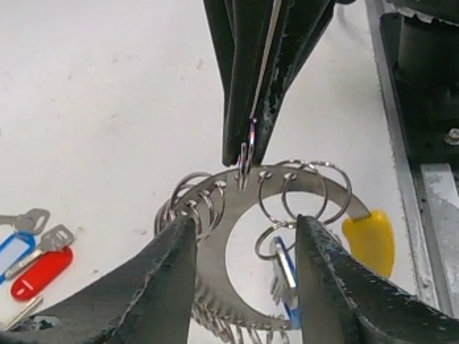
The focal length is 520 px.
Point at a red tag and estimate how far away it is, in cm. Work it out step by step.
Position in the image: (49, 265)
Edges: (15, 297), (68, 248)
Apparent size = √((68 - 15)² + (297 - 248)²) = 72 px
Real size ≈ 4.7 cm
Distance = focal length · real size / apparent size = 520 · 4.7 / 72 = 33.9 cm
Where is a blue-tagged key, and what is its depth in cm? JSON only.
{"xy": [19, 244], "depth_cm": 38.0}
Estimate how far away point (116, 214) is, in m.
0.392
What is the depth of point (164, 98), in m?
0.481
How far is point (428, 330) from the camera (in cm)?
7.1
